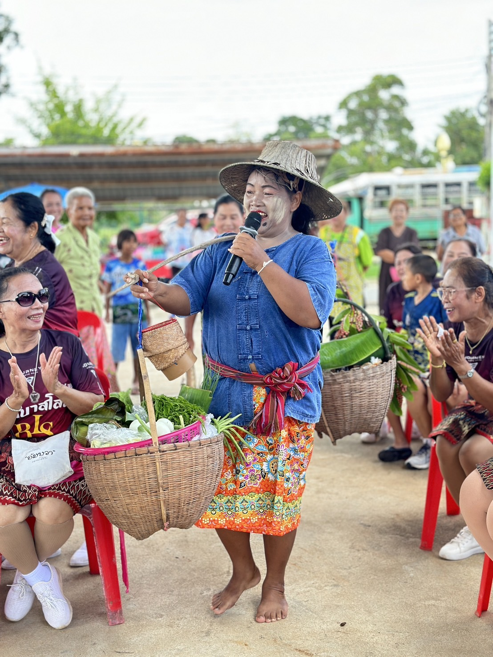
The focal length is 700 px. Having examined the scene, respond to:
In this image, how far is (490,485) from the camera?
2.79 metres

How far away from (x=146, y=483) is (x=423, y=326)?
152cm

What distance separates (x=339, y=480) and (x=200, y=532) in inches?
46.6

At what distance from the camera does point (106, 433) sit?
2.63 m

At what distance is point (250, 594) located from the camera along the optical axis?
3225 millimetres

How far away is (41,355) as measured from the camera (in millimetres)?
2822

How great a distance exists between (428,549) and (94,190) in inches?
469

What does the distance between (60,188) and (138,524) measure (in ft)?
30.8

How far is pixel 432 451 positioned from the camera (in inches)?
146

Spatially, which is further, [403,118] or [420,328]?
[403,118]

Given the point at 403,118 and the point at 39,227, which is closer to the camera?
the point at 39,227

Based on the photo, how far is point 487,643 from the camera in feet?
9.00

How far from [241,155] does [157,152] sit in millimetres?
1328

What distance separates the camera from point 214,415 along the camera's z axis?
9.88ft

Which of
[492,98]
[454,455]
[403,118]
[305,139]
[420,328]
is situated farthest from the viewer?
[403,118]

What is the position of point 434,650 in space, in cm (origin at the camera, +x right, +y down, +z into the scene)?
(73, 125, 271)

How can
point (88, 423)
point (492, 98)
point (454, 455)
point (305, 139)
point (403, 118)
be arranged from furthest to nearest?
point (403, 118) → point (492, 98) → point (305, 139) → point (454, 455) → point (88, 423)

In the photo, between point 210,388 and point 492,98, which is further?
point 492,98

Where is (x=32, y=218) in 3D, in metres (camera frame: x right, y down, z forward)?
(-1.15, -0.59, 3.76)

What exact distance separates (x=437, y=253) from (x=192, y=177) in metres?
5.53

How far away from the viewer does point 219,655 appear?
2703 mm

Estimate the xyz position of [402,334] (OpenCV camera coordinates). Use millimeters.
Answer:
(956, 35, 4270)

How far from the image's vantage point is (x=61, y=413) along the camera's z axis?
10.2 feet
